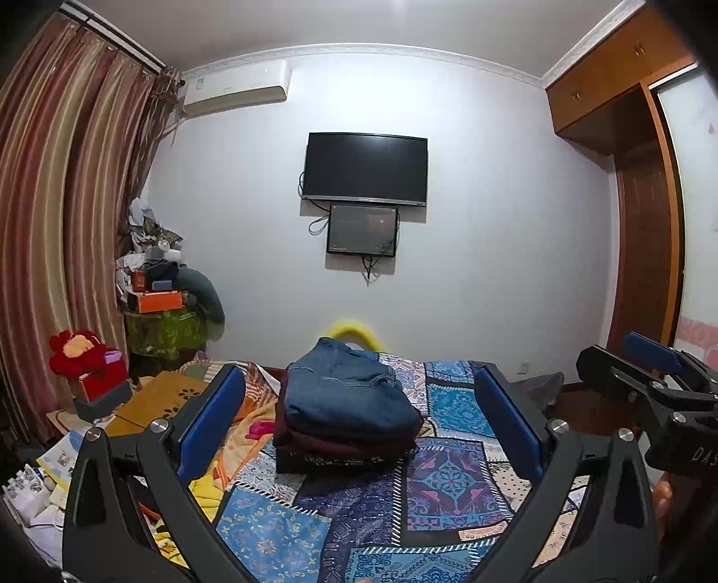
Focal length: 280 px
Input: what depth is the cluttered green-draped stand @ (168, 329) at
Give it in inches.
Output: roughly 49.9 inches
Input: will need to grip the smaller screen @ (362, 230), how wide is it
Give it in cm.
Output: roughly 39.8 centimetres
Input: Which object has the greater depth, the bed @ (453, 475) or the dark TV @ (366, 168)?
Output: the dark TV
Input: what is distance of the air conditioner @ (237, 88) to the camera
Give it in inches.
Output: roughly 52.7 inches
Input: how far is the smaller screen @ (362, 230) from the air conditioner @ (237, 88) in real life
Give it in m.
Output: roughly 1.320 metres
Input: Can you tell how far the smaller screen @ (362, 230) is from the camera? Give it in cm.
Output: roughly 153.7 centimetres
